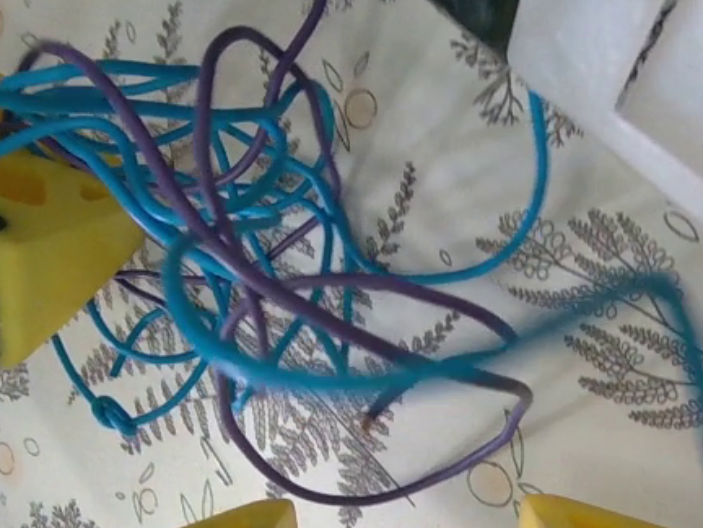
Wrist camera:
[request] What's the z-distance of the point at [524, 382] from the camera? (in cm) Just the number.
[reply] 10.6
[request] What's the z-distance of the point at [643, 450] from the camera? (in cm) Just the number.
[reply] 9.6
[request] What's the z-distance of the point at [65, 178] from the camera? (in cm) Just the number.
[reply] 12.5
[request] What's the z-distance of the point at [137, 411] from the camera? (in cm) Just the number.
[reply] 15.6
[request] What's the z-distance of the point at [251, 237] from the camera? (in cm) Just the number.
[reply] 13.3
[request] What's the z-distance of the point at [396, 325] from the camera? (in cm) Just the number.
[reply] 11.9
